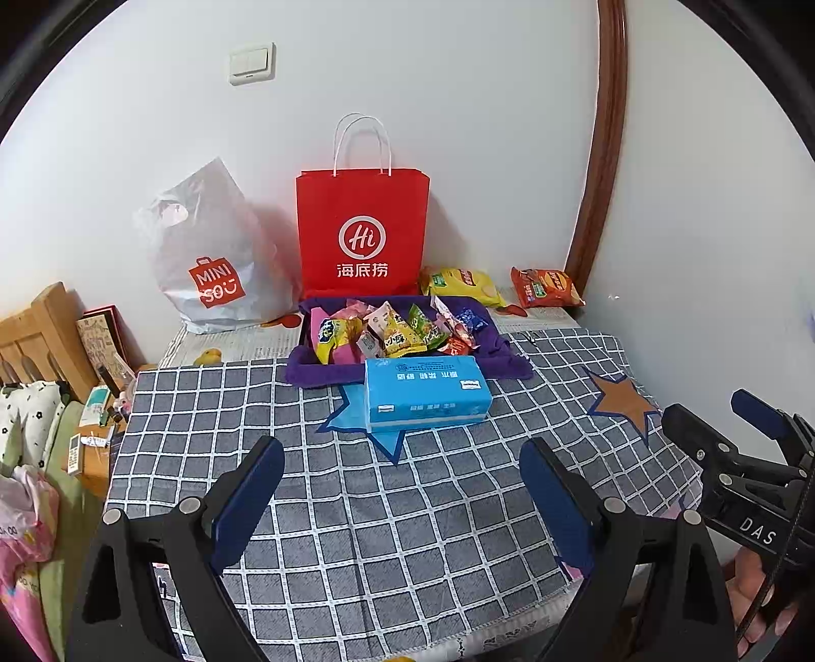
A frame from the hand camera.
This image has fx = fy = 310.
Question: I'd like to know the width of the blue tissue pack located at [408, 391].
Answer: 9.3 centimeters

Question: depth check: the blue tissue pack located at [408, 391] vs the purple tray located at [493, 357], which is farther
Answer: the purple tray

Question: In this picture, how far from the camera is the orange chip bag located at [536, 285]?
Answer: 69.5 centimeters

